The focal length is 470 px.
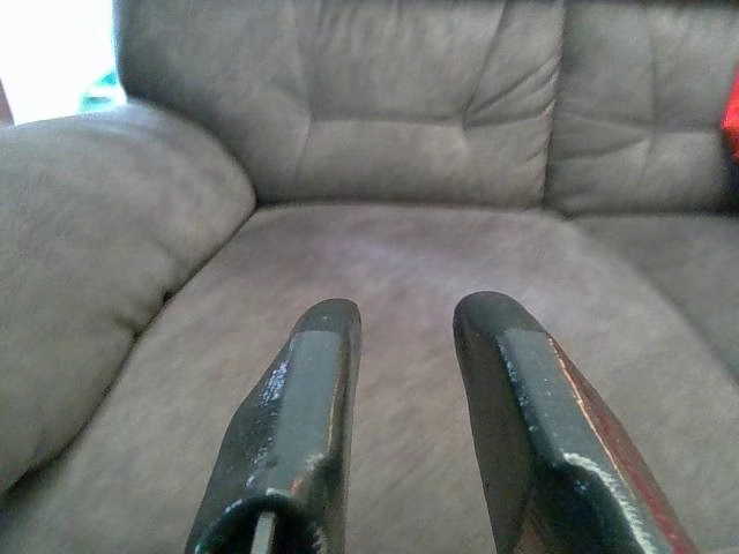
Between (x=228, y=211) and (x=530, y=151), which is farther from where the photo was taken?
(x=530, y=151)

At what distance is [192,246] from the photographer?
46.2cm

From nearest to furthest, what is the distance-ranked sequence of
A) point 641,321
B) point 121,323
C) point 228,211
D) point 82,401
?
point 82,401 < point 121,323 < point 641,321 < point 228,211

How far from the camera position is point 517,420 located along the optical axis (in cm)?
6.2

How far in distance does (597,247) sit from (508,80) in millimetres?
287

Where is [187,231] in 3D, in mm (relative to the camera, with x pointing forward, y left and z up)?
(465, 179, 33)

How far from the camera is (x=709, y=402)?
0.334 m

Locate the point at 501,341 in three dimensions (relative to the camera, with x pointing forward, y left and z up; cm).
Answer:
(7.3, -2.1, -1.2)

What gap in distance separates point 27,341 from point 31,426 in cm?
4.8

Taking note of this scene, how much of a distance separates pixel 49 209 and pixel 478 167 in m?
0.535

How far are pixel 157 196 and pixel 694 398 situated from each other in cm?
48.4

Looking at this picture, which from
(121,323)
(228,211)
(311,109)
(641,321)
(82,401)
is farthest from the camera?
(311,109)

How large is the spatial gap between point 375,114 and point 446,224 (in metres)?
0.209

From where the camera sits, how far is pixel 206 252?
1.599ft

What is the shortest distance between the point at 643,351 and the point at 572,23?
1.796 ft

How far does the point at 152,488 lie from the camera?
0.885 feet

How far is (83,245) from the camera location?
0.333 m

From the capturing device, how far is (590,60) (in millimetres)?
688

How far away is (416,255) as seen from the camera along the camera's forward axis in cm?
46.3

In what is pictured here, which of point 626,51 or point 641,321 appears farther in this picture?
point 626,51

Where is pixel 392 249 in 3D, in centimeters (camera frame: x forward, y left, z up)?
(47.6, -2.6, 1.5)

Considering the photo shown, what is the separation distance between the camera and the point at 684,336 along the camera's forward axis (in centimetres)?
39.6

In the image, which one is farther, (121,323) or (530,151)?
(530,151)
